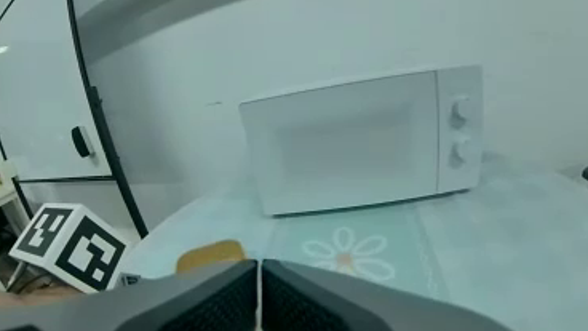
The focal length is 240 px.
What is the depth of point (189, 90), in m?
0.921
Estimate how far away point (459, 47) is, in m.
0.610
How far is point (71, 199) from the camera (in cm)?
145.3
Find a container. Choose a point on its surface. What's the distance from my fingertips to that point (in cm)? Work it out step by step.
Where the fingertips would meet: pixel (251, 260), depth ≈ 10.7 cm
Container: pixel (210, 256), depth ≈ 39.3 cm
Ahead = object depth - fingertip depth = 39.3 - 10.7 = 28.6 cm
Right of the fingertips ≈ -9.1 cm
Down from the fingertips ≈ 13.7 cm
Straight-line distance = √(ahead² + right² + down²) = √(28.6² + (-9.1)² + 13.7²) = 33.0 cm
